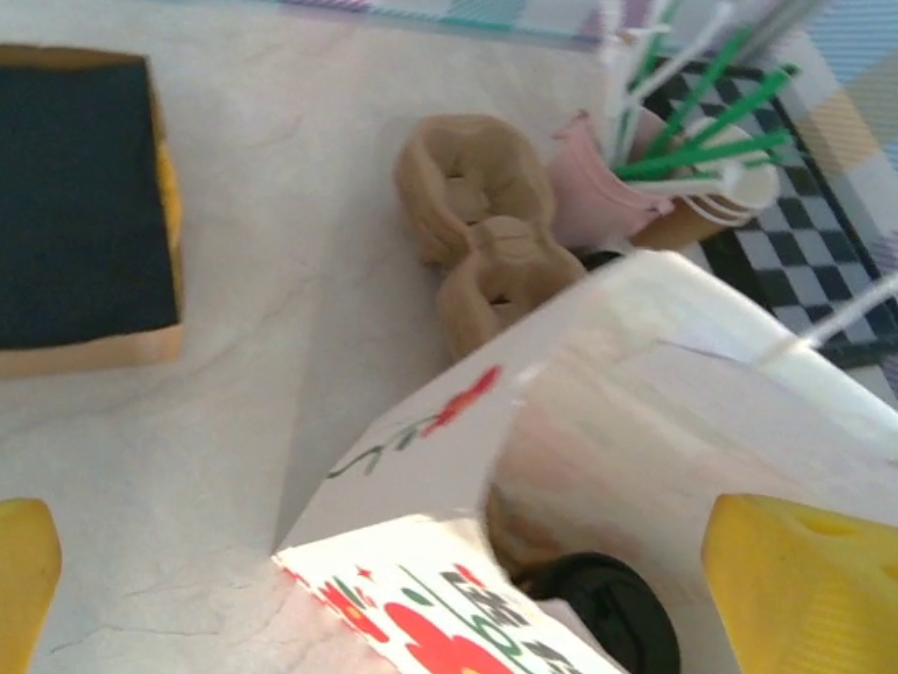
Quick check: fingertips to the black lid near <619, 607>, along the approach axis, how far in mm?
150 mm
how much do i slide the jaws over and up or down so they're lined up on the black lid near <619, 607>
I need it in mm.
Right 122 mm and down 212 mm
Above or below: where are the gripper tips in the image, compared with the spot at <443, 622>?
Above
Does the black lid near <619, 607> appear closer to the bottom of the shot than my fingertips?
Yes
